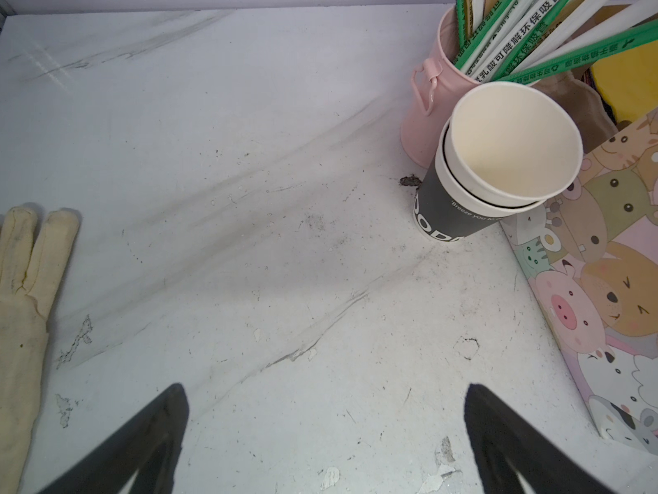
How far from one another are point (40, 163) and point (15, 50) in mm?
180

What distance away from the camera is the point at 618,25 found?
178mm

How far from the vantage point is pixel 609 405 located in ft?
0.75

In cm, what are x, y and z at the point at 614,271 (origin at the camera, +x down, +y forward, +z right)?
(1.6, 19.4, 20.0)

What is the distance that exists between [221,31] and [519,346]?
20.00 inches

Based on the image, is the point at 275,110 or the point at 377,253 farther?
the point at 275,110

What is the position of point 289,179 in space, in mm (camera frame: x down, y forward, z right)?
(-73, 316, -45)

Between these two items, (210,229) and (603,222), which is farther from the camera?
(210,229)

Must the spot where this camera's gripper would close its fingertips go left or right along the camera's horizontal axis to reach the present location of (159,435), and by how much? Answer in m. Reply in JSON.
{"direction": "left", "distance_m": 0.048}

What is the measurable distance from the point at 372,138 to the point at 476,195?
0.578 feet

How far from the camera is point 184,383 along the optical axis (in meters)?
0.26

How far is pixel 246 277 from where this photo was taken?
28.4 cm

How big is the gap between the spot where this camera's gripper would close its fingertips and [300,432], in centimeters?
18.5

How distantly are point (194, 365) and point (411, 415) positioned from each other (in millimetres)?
204

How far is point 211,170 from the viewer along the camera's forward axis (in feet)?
1.04

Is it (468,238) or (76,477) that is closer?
(76,477)

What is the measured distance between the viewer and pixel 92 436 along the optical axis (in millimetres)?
243

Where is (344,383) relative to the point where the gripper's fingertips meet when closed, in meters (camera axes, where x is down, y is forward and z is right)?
(0.068, 0.164, 0.015)

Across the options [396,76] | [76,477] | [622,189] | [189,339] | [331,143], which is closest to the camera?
[76,477]

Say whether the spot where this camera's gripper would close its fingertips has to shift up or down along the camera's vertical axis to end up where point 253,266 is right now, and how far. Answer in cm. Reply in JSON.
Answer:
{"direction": "up", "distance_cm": 3.1}

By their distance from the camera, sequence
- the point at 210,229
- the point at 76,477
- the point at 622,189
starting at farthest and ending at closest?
the point at 210,229 → the point at 622,189 → the point at 76,477

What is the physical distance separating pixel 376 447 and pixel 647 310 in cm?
21.7

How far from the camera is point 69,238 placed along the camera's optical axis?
285 mm

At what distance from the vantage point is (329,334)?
0.27m

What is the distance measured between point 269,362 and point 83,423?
0.549 feet

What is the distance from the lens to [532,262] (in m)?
0.27

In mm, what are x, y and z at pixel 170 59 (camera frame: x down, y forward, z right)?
(-231, 362, -209)
